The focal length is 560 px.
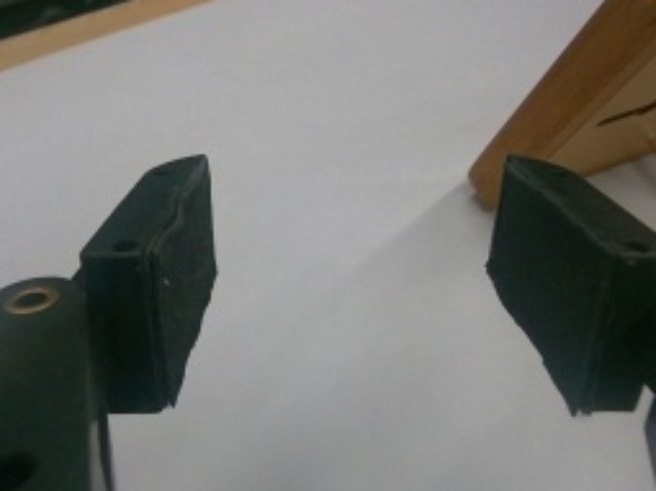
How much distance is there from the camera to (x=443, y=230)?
0.784 ft

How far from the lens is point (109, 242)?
79mm

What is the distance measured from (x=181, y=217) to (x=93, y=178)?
0.200 metres

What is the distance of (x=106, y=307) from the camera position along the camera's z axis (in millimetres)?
78

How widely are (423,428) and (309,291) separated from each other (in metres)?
0.066

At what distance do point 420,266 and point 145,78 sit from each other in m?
0.214

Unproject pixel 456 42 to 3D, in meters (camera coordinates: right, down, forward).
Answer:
(0.085, -0.135, 0.366)

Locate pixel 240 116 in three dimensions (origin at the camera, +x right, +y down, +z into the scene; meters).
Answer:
(-0.048, -0.070, 0.302)

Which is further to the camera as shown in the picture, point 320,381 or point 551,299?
point 320,381

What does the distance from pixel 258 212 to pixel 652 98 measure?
0.160 metres

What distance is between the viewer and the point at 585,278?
0.082 meters

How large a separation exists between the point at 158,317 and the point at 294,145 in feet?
0.702

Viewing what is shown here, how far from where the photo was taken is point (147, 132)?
0.958ft

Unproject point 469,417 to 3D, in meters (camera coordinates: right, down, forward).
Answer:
(0.044, 0.054, 0.178)

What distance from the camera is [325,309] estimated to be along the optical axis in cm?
20.9

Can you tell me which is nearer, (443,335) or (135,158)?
(443,335)

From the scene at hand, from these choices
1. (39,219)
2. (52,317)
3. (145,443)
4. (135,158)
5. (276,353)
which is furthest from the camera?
(135,158)

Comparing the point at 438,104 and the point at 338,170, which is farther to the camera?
the point at 438,104

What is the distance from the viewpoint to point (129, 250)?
78 millimetres

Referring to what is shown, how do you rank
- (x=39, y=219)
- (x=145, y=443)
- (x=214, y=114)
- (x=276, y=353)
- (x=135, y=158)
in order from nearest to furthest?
(x=145, y=443) → (x=276, y=353) → (x=39, y=219) → (x=135, y=158) → (x=214, y=114)

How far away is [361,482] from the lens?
0.164m

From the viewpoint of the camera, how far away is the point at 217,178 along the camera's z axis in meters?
0.265

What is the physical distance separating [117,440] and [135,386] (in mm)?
105
